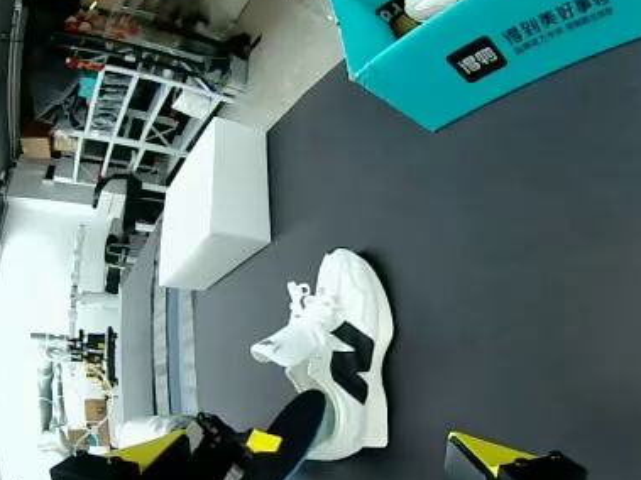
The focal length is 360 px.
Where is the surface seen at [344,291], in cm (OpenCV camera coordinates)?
(3.1, 6.8, 46.7)

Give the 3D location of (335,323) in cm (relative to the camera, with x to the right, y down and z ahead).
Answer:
(2.0, 10.6, 44.2)

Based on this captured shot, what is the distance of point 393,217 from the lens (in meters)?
0.499

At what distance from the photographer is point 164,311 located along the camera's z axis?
4.499 feet

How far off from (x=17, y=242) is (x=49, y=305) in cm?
103.6

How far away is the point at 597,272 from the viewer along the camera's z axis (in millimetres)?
271

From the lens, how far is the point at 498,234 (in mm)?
370

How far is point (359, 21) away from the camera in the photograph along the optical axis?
46.8cm

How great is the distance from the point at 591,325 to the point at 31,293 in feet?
16.696

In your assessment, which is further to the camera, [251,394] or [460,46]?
[251,394]

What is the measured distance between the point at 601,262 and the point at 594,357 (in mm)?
93

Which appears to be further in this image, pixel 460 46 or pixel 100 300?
pixel 100 300

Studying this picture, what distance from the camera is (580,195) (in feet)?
0.978

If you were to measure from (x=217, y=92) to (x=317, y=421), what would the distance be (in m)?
3.549

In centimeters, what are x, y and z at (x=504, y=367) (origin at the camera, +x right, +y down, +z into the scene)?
(20.0, 12.9, 32.8)

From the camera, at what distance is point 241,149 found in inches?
30.79

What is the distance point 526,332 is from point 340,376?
226 mm

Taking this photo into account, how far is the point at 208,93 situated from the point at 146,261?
2186 mm

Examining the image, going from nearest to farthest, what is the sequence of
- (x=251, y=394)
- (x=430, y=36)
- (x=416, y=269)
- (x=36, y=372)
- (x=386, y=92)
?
(x=430, y=36) → (x=386, y=92) → (x=416, y=269) → (x=251, y=394) → (x=36, y=372)

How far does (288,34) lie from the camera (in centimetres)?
283.3

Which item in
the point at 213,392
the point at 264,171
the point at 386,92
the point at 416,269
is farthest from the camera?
the point at 213,392

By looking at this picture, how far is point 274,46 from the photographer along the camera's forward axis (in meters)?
2.994

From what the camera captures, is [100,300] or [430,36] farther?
[100,300]
